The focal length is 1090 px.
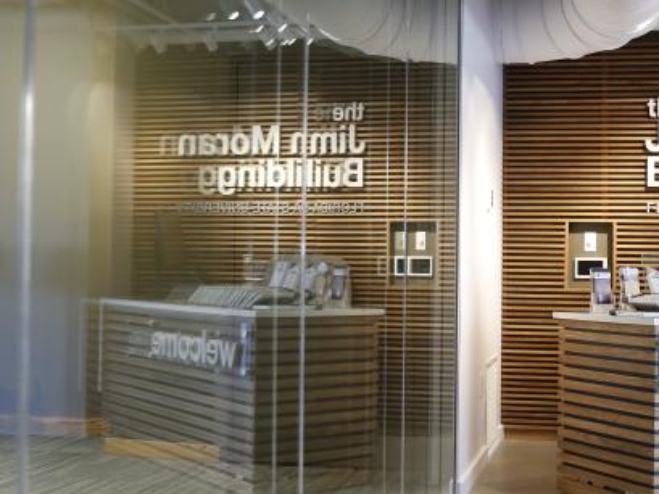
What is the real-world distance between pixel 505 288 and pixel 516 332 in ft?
1.33

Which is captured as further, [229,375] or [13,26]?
[229,375]

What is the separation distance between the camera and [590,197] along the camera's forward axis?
956 centimetres

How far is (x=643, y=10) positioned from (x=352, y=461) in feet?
12.3

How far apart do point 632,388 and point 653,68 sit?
402 cm

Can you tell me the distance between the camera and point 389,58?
4.73 m

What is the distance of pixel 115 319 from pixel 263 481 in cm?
110

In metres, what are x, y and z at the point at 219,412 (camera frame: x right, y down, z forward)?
(-0.27, 0.42, 2.80)

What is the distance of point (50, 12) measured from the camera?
76.7 inches

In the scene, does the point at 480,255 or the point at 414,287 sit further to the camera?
the point at 480,255

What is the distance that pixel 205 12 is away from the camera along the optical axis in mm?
2623

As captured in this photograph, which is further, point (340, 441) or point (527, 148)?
point (527, 148)

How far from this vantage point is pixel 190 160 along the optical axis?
8.48ft

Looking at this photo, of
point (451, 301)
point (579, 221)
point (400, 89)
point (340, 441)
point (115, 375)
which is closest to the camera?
point (115, 375)

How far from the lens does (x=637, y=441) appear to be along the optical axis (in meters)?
6.44

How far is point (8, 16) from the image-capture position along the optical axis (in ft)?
5.91

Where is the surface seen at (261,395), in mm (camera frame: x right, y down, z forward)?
(-189, 423, 3146)

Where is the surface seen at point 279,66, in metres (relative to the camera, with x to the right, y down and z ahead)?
(-0.14, -0.54, 3.25)

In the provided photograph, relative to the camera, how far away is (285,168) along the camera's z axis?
335cm

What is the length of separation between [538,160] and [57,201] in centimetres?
805

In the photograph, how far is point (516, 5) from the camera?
8.44 m

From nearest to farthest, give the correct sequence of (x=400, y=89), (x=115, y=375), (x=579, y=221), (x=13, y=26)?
(x=13, y=26) → (x=115, y=375) → (x=400, y=89) → (x=579, y=221)

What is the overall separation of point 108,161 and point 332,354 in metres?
1.95
